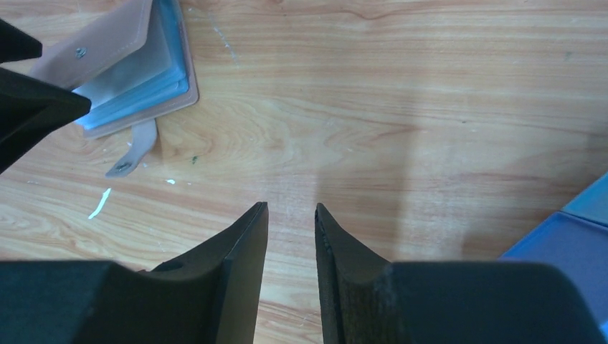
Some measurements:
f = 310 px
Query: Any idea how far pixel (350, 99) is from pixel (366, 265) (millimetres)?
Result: 124
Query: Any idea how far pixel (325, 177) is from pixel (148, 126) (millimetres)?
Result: 136
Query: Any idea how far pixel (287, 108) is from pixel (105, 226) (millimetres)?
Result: 175
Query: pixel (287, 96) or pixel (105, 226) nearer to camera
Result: pixel (287, 96)
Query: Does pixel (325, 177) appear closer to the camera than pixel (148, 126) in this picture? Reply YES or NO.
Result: YES
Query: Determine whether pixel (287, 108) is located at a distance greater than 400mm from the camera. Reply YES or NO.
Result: NO
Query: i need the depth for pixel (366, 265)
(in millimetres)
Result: 75
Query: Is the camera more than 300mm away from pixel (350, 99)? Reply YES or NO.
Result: NO
